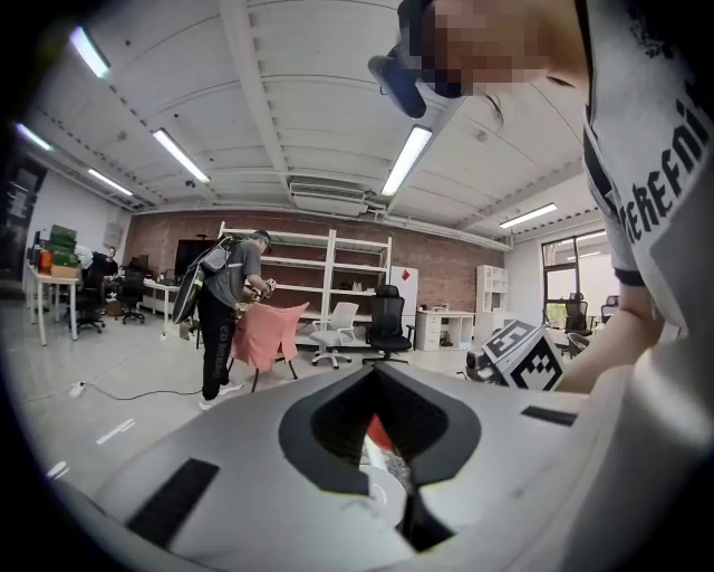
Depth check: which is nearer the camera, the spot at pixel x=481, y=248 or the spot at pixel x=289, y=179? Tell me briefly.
The spot at pixel x=289, y=179 is closer.
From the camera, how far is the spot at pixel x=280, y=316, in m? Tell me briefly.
1.31 m or so.
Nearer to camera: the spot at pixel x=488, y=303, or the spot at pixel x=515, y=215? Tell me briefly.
It looks like the spot at pixel x=515, y=215 is nearer.
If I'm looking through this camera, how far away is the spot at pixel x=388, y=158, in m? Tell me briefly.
2.01 m.
